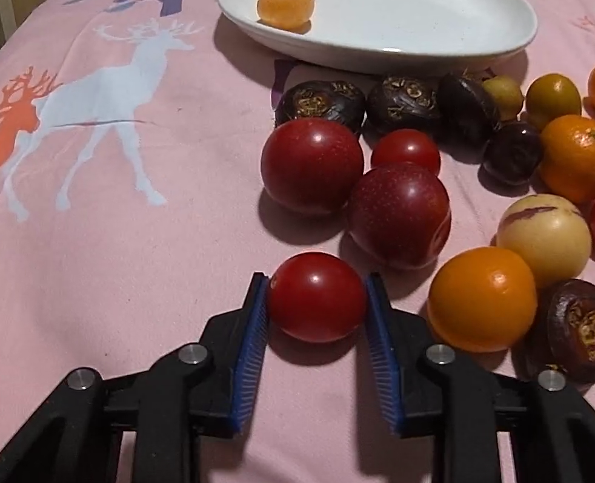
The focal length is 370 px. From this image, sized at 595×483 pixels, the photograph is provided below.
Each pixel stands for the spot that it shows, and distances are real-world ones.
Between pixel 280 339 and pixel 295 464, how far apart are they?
0.04 metres

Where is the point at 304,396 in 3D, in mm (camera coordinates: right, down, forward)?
(2, 52, 117)

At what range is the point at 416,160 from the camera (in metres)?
0.15

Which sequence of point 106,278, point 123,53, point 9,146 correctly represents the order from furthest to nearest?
point 123,53, point 9,146, point 106,278

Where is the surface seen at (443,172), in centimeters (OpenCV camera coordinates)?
(7.0, -3.2, 16.8)

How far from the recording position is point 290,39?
7.24 inches

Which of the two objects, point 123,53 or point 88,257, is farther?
point 123,53

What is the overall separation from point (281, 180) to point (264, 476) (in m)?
0.10

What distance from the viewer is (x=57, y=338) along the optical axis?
126mm

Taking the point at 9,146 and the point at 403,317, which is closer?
the point at 403,317

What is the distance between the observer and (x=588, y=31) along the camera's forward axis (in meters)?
0.25

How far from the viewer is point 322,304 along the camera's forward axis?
105 mm

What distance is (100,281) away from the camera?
0.14 meters

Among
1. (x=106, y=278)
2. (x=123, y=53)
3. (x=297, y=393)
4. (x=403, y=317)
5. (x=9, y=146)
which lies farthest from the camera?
(x=123, y=53)

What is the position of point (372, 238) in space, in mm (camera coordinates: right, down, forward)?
(25, -1, 122)

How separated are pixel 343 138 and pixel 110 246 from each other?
11.0cm

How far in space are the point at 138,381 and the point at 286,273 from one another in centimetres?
5.3

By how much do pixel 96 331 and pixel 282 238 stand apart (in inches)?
3.37

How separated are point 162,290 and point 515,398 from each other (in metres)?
0.12

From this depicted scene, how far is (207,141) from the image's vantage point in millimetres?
189

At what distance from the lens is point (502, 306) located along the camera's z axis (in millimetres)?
100

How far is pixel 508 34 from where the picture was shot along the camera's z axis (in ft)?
0.72

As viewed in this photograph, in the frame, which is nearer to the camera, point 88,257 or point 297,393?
point 297,393
